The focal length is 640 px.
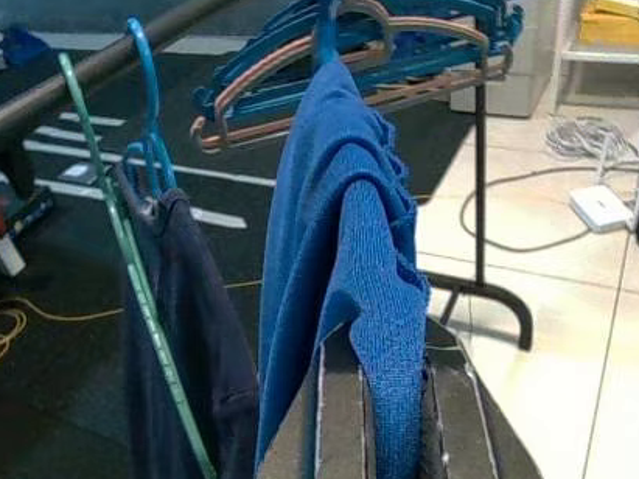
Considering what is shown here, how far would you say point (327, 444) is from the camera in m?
0.069

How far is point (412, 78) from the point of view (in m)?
0.653

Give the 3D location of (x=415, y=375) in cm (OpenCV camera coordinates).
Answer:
(1.2, 1.7, 7.9)

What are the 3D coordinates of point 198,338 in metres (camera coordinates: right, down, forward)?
(-0.072, 0.058, 0.368)

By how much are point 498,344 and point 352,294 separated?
1240 millimetres

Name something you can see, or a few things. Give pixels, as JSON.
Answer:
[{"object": "dark navy garment", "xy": [196, 405]}, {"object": "pale green hanger", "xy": [157, 336]}]

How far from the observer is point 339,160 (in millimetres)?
131

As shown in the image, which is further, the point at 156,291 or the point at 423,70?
the point at 423,70

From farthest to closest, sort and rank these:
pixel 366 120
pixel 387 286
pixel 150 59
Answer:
1. pixel 150 59
2. pixel 366 120
3. pixel 387 286

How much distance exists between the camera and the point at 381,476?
0.242 feet

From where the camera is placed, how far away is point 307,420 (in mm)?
74

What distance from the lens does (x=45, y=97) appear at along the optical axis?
0.320 metres

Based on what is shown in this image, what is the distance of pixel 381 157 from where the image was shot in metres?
0.132

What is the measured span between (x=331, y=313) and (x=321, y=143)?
0.180ft

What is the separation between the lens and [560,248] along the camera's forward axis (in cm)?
147.1

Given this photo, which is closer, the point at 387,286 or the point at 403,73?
the point at 387,286

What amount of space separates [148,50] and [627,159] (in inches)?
66.02
